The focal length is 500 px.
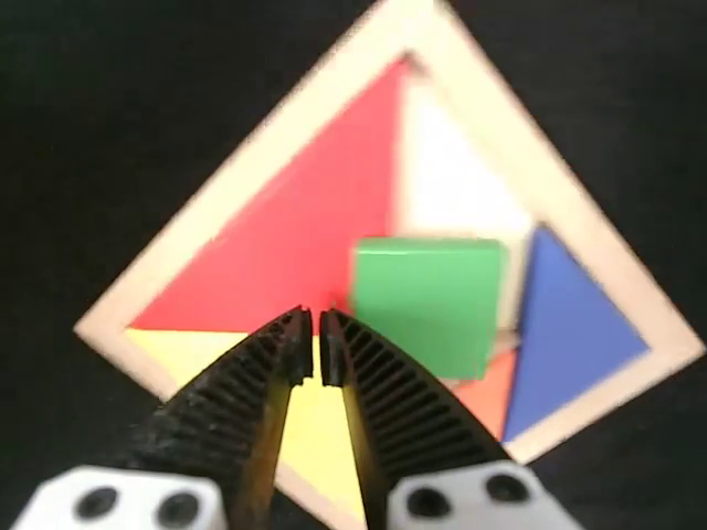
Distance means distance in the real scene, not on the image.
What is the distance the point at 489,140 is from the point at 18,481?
184mm

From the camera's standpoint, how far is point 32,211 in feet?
0.436

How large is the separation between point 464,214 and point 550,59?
0.135 feet

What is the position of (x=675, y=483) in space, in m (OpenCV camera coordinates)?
(0.110, 0.075, 0.167)

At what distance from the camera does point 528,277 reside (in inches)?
5.17

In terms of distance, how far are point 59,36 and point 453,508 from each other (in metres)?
0.128

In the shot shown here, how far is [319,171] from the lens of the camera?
0.397 feet

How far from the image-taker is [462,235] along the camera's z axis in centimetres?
13.1

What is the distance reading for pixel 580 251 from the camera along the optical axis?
0.127 meters

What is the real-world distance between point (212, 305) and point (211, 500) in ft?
0.226

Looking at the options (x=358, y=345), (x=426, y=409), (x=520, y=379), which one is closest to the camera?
(x=426, y=409)

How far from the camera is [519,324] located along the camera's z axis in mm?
137

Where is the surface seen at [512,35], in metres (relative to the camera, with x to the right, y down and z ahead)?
(0.038, -0.051, 0.116)

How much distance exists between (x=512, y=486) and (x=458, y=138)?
0.078 metres

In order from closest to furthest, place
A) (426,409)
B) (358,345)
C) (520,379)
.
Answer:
1. (426,409)
2. (358,345)
3. (520,379)

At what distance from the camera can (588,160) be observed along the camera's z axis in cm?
12.7

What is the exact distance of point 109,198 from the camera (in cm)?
13.1

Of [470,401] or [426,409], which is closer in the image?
[426,409]

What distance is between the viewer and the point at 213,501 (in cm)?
7.2

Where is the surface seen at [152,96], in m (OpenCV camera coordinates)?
(-0.047, -0.039, 0.122)

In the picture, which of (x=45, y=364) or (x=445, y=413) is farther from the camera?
(x=45, y=364)

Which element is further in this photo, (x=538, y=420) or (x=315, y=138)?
(x=538, y=420)
